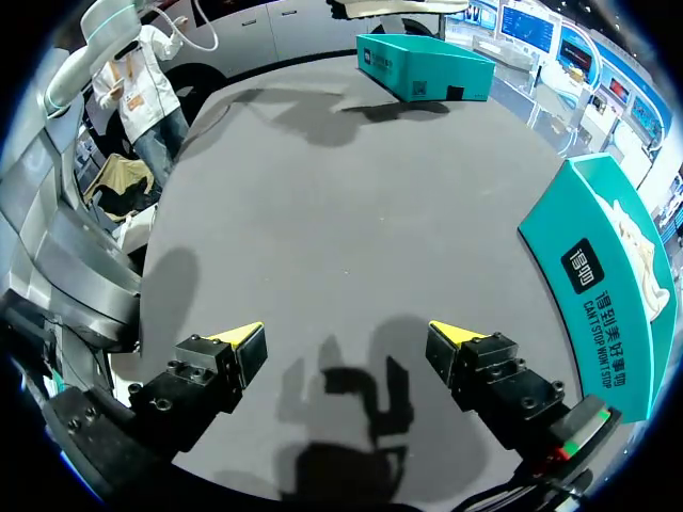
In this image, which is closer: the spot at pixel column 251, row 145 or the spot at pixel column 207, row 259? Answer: spot at pixel column 207, row 259
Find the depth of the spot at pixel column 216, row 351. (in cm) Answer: 6.7
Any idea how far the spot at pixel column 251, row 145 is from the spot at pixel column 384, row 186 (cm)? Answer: 30.2
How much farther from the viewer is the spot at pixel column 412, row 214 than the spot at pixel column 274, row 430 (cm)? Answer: 12.3
